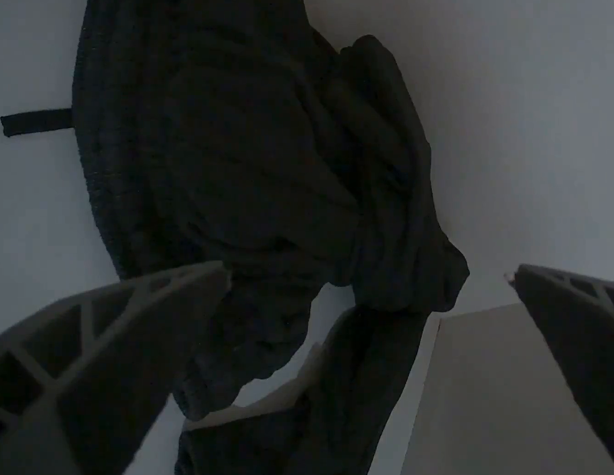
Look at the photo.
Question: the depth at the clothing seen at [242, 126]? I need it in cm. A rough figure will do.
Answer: 22 cm

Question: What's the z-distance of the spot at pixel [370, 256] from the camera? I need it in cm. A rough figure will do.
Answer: 32 cm

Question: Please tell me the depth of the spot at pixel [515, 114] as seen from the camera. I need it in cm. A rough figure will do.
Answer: 37 cm

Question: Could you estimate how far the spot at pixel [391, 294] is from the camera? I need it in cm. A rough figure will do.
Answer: 33 cm

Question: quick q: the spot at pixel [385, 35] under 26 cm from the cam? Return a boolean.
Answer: False

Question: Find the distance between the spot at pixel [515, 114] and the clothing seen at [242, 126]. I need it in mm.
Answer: 268 mm

